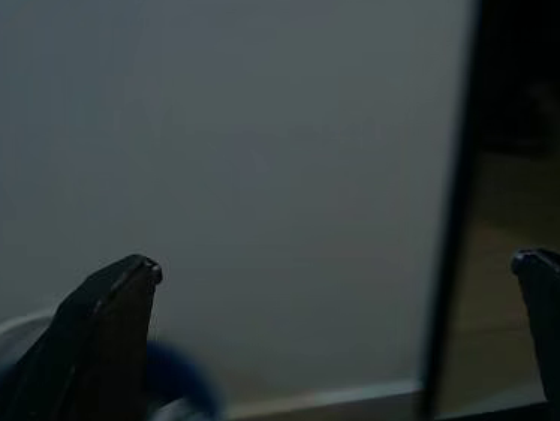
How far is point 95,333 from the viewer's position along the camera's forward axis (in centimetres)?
8.1

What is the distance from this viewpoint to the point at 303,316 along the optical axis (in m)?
0.843

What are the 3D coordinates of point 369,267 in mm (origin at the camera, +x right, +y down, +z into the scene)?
(119, 76, 817)

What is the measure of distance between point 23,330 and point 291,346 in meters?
0.351

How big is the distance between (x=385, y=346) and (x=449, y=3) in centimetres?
49.6

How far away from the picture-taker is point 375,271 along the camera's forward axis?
2.702 feet

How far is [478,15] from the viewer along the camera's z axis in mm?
640

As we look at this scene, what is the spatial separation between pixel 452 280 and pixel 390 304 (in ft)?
0.307

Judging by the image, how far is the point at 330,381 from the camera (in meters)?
0.919

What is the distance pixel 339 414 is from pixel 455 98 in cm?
50.4

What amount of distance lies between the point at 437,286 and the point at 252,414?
0.333m

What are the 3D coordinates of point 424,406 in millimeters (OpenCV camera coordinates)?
(224, 304, 948)

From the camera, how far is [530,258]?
10.8 centimetres

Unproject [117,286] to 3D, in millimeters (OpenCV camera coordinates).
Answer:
(-25, 12, 94)

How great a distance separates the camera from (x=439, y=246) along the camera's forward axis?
0.818 meters

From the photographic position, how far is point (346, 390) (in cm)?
93.6

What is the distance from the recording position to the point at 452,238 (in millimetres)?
807
